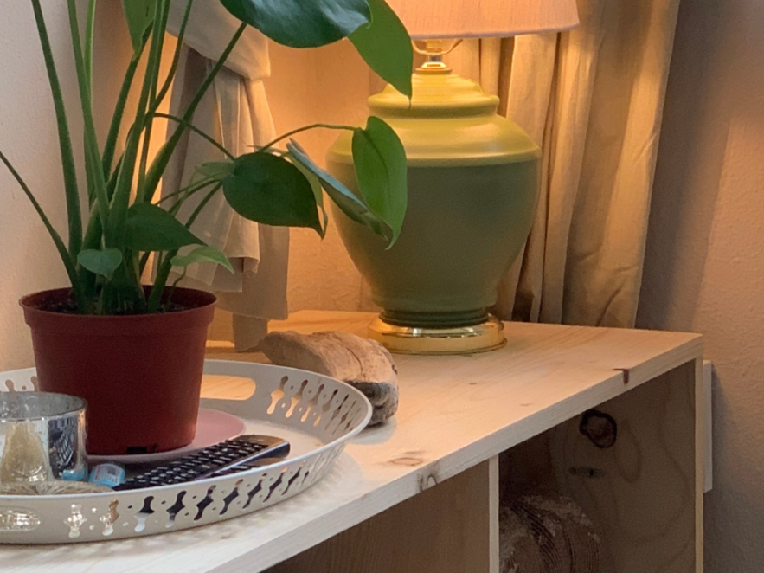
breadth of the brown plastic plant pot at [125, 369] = 0.14 meters.
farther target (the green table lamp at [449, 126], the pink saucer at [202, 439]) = The green table lamp.
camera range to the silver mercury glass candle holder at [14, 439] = 1.39 meters.
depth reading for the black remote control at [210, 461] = 1.45 meters.
